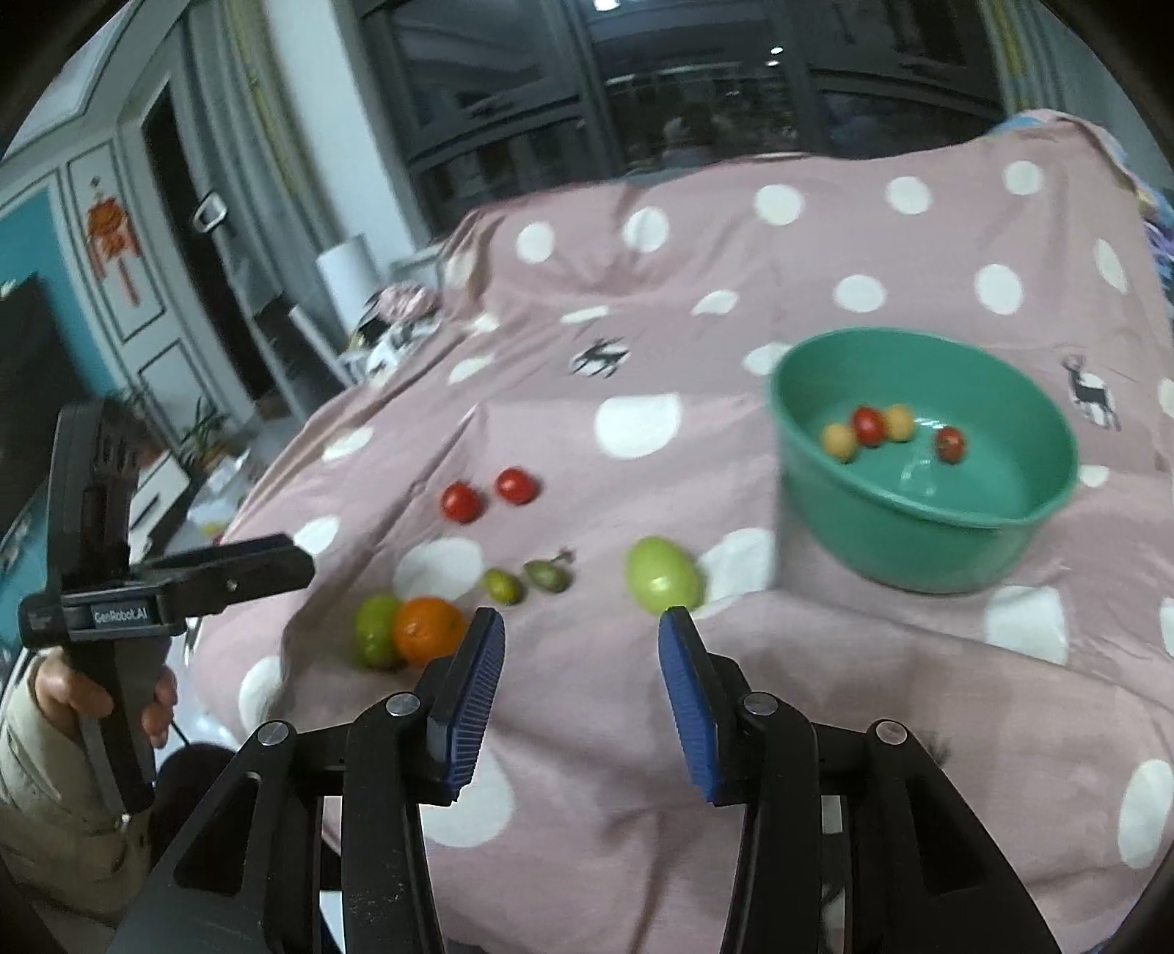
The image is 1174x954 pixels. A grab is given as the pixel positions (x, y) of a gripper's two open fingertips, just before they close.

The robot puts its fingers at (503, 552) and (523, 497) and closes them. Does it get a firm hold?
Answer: No

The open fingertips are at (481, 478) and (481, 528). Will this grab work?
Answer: No

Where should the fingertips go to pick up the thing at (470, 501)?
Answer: [[448, 539], [474, 478]]

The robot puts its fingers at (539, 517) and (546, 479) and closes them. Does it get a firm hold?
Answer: No

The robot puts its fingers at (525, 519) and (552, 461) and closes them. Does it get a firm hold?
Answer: No

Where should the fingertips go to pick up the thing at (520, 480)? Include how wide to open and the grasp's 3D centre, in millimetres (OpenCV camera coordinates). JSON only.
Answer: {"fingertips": [[495, 520], [522, 463]], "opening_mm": 65, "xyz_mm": [-57, -10, 346]}

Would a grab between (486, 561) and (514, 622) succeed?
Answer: Yes

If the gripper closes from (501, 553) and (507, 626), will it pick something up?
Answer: Yes

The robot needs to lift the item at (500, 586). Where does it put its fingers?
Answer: [[501, 564], [504, 613]]

